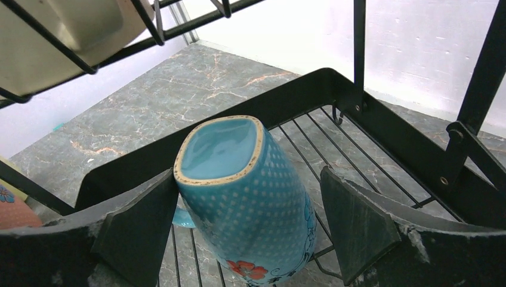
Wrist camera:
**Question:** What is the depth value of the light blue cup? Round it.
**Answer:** around 4 in

